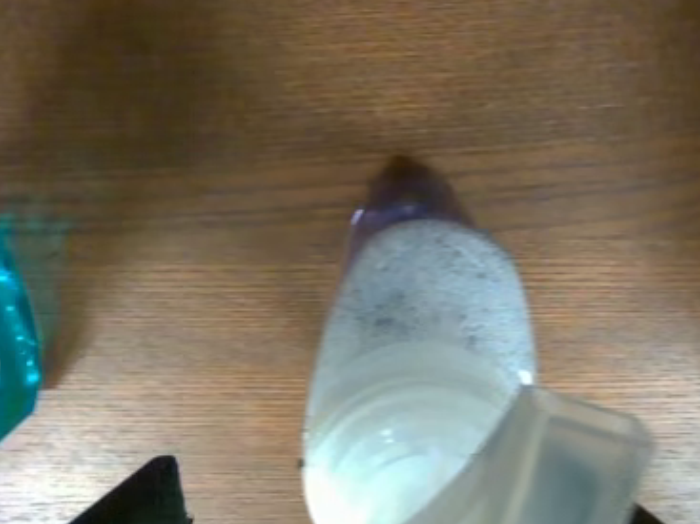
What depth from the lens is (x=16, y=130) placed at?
0.221 meters

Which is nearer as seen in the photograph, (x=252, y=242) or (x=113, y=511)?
(x=113, y=511)

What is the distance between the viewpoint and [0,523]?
264 mm

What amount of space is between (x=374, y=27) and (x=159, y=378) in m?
0.152

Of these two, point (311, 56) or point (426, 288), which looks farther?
point (311, 56)

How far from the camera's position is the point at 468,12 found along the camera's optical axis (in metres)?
0.202

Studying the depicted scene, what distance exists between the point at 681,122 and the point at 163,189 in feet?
0.593

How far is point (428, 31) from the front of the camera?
204mm

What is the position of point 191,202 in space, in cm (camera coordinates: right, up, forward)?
(-5.6, 2.1, 22.3)

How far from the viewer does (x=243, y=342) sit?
0.236 meters

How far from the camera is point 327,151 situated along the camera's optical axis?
8.49 inches

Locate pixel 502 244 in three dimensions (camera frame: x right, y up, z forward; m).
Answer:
(0.054, 0.006, 0.220)

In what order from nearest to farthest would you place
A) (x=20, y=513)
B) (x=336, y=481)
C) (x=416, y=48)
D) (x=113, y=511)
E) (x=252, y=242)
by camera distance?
(x=113, y=511), (x=336, y=481), (x=416, y=48), (x=252, y=242), (x=20, y=513)

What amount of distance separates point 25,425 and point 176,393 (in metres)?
0.065

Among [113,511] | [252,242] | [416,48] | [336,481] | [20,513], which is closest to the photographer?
[113,511]

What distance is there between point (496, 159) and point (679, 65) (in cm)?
6.7

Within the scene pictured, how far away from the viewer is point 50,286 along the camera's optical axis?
23.5 centimetres

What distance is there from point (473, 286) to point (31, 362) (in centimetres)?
17.4

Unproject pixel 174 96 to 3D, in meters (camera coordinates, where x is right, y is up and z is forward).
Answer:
(-0.060, 0.057, 0.214)

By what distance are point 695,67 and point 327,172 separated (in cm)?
12.8

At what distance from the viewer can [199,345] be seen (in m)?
0.237

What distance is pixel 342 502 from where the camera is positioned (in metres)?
0.121

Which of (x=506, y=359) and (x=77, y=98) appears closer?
(x=506, y=359)
